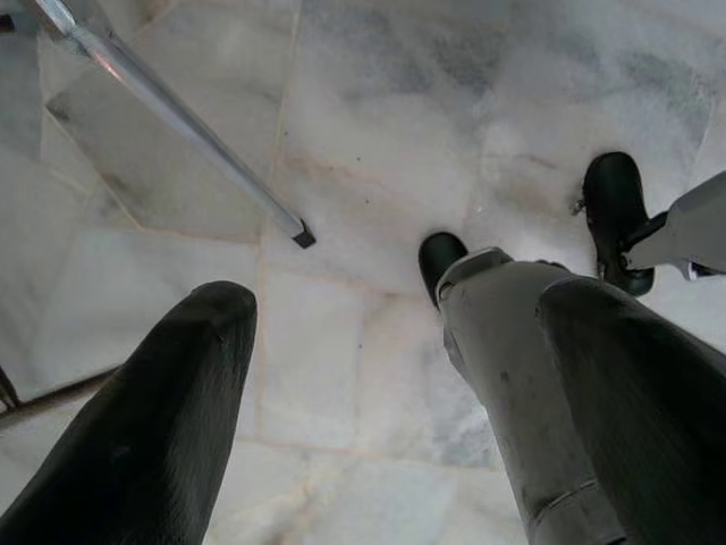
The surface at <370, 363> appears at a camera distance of 25 inches.
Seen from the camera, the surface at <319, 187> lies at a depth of 24 inches.
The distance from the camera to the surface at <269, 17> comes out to 23 inches.
